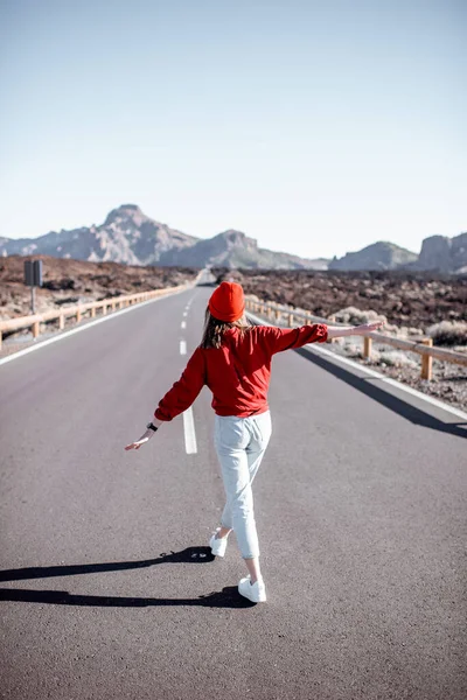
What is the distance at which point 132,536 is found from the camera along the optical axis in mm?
3988

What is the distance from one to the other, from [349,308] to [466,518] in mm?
23881

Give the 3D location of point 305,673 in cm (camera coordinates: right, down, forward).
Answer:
(36, 162, 257)

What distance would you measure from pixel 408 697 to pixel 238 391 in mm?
1740

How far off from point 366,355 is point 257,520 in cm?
909

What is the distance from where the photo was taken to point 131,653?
107 inches

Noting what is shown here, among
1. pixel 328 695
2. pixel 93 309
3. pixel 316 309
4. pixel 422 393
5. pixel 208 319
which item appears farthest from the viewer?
pixel 316 309

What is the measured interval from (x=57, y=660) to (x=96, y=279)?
57.7 meters

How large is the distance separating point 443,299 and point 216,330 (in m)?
39.4

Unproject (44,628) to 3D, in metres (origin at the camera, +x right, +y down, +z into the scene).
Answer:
(-1.08, 1.59, 2.95)

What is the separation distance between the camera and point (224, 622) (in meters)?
2.97

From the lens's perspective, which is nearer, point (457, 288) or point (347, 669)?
point (347, 669)

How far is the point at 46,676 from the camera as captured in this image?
8.46 feet

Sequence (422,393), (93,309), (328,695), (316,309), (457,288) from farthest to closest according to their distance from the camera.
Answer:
(457,288) > (316,309) > (93,309) > (422,393) > (328,695)

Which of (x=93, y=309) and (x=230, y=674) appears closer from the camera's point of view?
(x=230, y=674)

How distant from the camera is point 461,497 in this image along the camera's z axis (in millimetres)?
4676

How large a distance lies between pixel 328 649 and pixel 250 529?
0.75 meters

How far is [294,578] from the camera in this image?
3398mm

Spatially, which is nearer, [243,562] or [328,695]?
[328,695]

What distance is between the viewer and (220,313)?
3066 millimetres

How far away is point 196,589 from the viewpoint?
3307 mm

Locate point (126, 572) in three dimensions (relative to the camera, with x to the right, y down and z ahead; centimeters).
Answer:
(-73, 151, 350)

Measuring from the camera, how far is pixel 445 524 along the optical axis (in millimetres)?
4160
